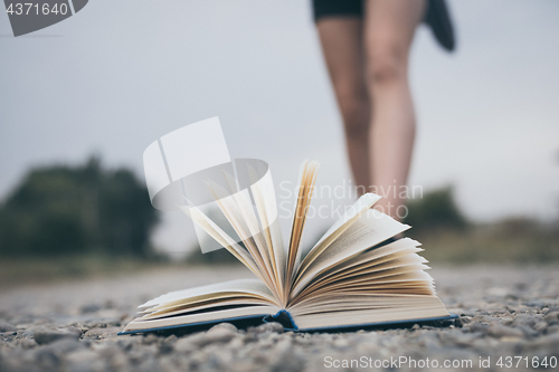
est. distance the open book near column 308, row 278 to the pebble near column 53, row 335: 20.8cm.
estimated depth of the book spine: 44.7cm.
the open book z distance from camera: 43.7cm.
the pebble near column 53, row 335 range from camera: 42.1cm.
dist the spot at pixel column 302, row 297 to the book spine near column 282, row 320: 2.5cm.
